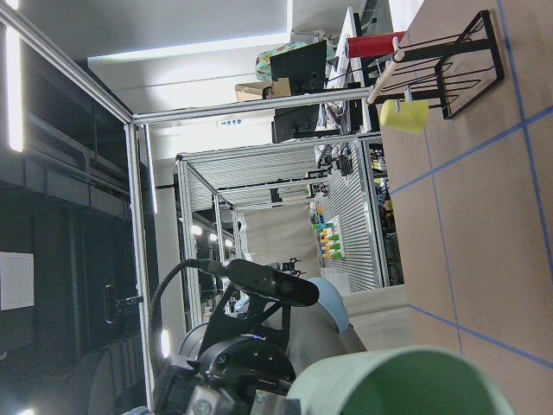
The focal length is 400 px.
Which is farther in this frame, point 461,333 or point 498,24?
point 461,333

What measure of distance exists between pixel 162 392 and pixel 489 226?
0.76 metres

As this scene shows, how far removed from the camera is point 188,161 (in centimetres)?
235.9

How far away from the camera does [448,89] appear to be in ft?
2.95

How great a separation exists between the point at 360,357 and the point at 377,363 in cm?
1.8

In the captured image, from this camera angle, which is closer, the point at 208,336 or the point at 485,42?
the point at 208,336

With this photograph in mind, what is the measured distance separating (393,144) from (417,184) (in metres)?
0.23

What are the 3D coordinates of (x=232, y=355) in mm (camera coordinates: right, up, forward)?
(-32, -110, 292)

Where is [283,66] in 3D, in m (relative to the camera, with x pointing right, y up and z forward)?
(0.040, 0.789, 2.249)

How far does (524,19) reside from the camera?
24.29 inches

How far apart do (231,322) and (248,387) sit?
0.07m

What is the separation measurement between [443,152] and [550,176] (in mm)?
373

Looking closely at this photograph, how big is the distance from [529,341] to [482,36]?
0.56 metres

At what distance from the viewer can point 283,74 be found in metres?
2.30

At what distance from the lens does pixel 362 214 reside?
2241mm

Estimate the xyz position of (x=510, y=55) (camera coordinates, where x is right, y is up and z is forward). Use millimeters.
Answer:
(392, 252, 667)

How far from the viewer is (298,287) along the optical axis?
341 millimetres

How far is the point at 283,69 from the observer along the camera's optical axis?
2270 millimetres

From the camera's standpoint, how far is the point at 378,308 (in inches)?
72.77

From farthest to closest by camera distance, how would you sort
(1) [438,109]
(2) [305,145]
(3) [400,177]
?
(2) [305,145], (3) [400,177], (1) [438,109]

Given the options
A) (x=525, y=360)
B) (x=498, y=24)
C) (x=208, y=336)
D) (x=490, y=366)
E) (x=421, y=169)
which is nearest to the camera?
(x=208, y=336)

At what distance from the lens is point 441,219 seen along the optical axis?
1039 millimetres

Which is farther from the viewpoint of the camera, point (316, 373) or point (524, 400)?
point (524, 400)
